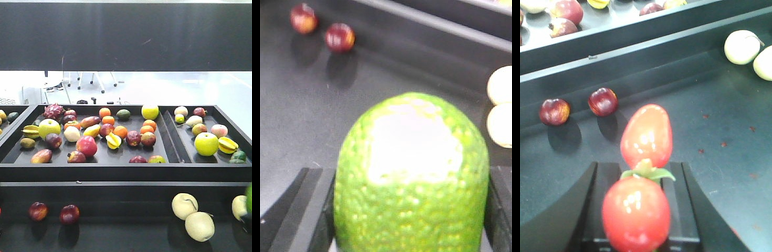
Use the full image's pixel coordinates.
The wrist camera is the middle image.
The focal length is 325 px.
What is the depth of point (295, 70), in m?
0.70
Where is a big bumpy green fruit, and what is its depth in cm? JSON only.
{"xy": [411, 181], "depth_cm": 9.9}
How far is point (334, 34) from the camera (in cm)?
69.9
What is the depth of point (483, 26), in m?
0.79
